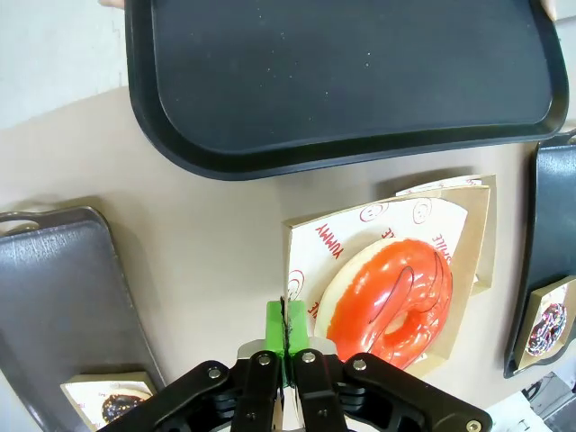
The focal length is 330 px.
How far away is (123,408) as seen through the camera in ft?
1.06

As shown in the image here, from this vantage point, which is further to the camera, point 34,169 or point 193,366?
point 193,366

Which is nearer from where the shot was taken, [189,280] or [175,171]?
[175,171]

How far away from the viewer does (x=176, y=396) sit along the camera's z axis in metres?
0.08

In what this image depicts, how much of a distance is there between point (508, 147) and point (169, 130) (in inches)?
14.89

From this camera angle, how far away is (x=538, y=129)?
0.31 metres

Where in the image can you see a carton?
[480,234]

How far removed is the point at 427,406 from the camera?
7.4cm

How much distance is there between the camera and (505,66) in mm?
294

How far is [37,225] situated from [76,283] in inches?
3.14

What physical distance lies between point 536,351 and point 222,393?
1.723ft

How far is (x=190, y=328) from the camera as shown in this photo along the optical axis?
0.34 m

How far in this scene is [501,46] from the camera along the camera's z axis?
28.7 centimetres

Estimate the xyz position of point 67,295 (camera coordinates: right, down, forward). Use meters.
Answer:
(-0.255, 0.087, 0.310)

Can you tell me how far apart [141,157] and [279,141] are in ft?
0.44

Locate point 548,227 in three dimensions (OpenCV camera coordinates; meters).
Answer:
(0.373, 0.010, 0.359)

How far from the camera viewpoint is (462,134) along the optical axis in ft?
0.99

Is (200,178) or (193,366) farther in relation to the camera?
(193,366)
